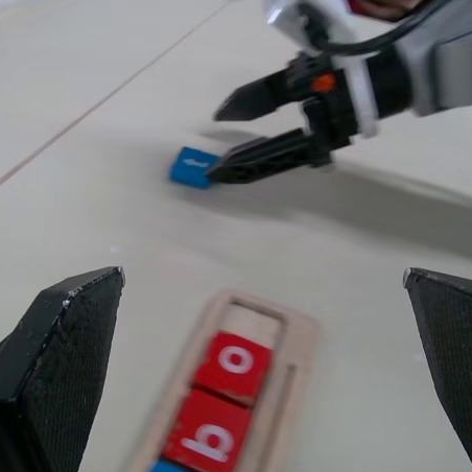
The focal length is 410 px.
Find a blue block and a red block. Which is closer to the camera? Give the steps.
Blue block: pixel (191, 166), depth ≈ 28.8 cm
Red block: pixel (205, 439), depth ≈ 17.4 cm
Depths: 17.4 < 28.8
Closer: red block
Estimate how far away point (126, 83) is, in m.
0.379
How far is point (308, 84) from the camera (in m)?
0.256
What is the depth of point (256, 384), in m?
0.192
